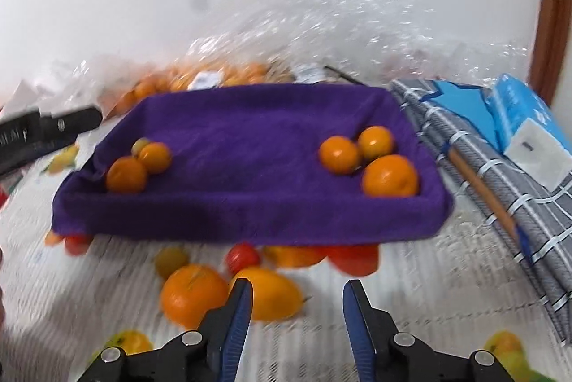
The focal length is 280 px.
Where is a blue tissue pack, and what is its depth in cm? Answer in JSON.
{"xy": [525, 121], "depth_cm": 19.0}
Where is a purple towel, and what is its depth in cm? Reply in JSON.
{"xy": [247, 212], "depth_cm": 17.8}
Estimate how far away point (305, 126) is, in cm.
29.2
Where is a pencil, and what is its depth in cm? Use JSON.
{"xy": [486, 198], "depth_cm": 19.7}
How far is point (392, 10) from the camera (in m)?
0.350
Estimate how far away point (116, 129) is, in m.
0.266
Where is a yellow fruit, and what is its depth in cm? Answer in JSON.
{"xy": [270, 291], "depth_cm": 14.5}
